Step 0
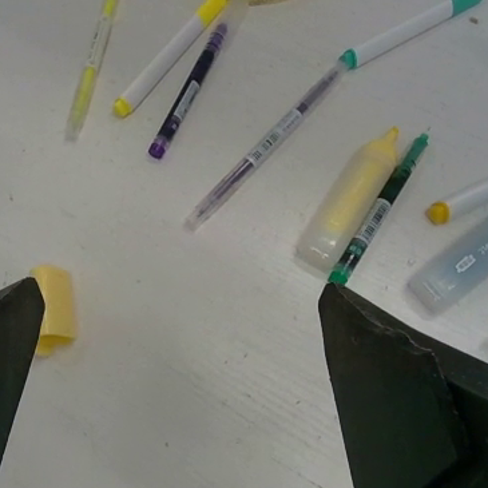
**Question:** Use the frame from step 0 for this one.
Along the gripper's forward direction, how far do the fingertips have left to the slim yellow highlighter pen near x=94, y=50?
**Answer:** Roughly 238 millimetres

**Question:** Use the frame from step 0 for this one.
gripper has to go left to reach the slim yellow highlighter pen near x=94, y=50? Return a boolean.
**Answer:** True

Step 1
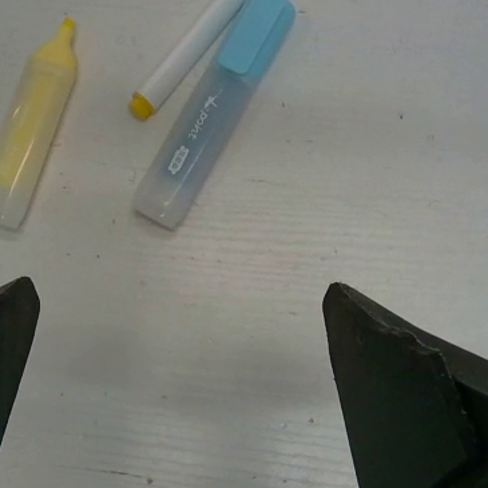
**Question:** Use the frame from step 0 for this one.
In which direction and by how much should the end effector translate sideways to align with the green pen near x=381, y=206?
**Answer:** Right 108 millimetres

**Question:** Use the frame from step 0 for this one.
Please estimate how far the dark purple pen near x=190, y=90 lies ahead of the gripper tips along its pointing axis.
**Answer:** Roughly 203 millimetres

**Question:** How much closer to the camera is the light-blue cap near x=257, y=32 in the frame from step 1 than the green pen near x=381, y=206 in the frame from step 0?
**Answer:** 64 millimetres

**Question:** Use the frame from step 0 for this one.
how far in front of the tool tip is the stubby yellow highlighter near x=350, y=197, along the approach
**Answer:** Roughly 122 millimetres

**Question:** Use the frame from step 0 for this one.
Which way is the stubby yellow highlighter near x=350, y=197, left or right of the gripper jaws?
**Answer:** Right

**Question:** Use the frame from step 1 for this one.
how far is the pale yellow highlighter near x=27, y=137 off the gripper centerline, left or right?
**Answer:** Left 73 millimetres

